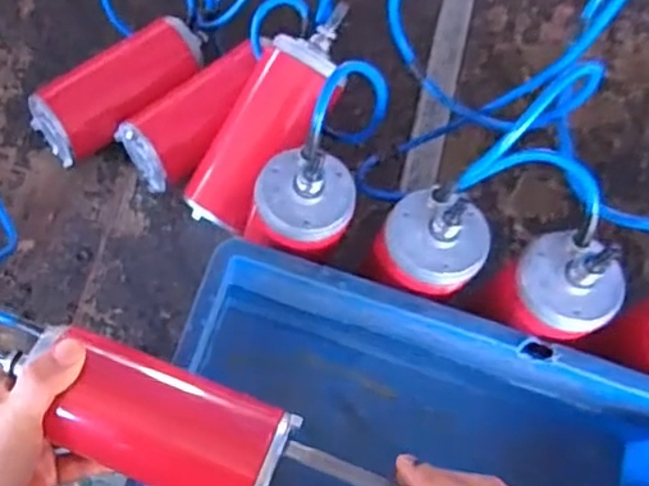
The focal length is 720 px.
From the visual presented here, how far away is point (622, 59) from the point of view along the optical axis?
2.866 feet

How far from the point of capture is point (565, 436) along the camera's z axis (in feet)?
2.161

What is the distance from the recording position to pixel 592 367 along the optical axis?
56.7 cm

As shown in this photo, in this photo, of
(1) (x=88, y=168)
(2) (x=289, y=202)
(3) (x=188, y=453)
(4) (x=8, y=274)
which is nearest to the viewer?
(3) (x=188, y=453)

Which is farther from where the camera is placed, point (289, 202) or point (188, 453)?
point (289, 202)

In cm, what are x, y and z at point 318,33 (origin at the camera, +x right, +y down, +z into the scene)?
(-1.2, -17.8, 65.3)

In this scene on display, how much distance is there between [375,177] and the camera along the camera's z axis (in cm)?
74.9

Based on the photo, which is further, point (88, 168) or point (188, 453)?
point (88, 168)

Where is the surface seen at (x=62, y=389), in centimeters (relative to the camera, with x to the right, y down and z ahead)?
(-15.7, 8.7, 40.2)

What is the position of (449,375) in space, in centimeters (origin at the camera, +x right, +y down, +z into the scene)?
(10.6, 12.1, 66.5)

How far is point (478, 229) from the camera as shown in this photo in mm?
554

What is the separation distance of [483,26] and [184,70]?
14.05 inches

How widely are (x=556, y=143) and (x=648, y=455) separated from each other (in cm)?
26.0

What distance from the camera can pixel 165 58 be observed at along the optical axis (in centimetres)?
69.9

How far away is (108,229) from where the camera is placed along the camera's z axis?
0.685 meters

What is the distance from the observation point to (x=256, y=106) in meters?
0.648

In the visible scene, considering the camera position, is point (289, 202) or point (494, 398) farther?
point (494, 398)

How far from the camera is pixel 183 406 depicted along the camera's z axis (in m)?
0.425

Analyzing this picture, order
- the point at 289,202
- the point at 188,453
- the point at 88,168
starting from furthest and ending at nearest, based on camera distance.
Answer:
the point at 88,168
the point at 289,202
the point at 188,453

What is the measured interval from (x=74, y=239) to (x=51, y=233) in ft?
0.078

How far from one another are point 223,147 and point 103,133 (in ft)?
0.407

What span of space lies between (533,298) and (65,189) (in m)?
0.440

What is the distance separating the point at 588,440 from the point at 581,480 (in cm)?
3.4
